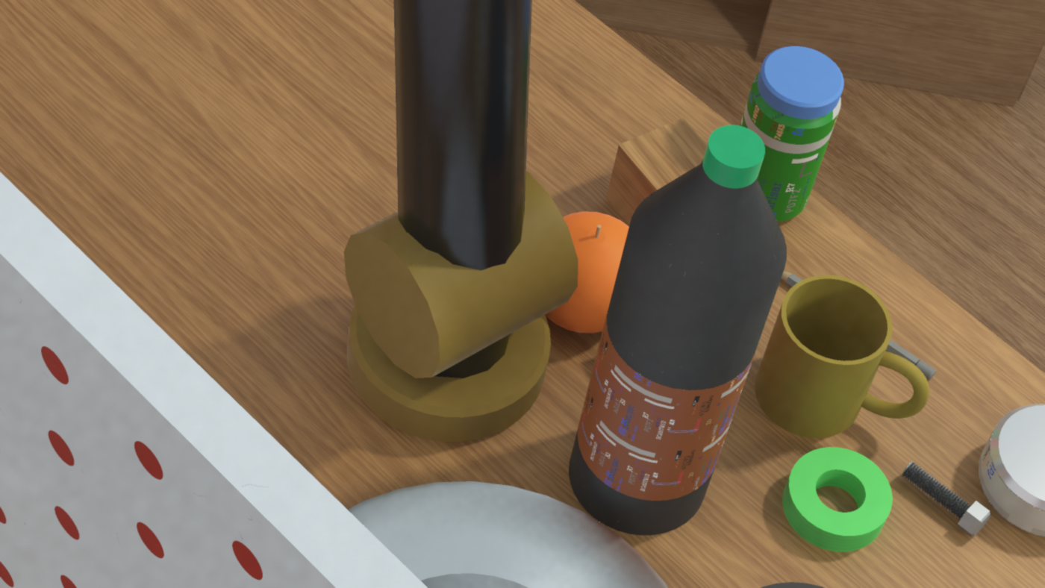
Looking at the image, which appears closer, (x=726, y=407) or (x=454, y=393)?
(x=726, y=407)

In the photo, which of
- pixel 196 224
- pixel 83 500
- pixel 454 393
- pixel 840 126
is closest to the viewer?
pixel 83 500

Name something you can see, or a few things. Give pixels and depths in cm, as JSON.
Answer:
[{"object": "bottle", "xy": [678, 340], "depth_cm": 117.6}, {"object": "bolt", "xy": [949, 500], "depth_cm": 136.0}]

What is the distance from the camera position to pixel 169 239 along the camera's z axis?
4.684 feet

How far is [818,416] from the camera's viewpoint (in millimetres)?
1374

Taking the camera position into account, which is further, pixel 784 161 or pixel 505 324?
pixel 784 161

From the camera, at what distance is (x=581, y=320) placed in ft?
4.538

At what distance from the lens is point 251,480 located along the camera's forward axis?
633 mm

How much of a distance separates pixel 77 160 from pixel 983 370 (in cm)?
62.8

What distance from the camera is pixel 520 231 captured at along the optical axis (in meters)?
1.277

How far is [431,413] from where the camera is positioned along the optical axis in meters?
1.329

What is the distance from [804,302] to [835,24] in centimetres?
125.2

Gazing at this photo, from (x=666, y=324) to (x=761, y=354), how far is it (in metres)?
0.273

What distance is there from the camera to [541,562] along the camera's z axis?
1.299 meters

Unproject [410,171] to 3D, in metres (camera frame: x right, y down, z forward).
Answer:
(-0.064, -0.070, 1.231)

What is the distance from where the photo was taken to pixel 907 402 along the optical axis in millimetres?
1374

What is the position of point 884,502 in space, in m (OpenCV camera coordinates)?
(0.226, 0.130, 1.345)

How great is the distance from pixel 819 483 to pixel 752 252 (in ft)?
0.886
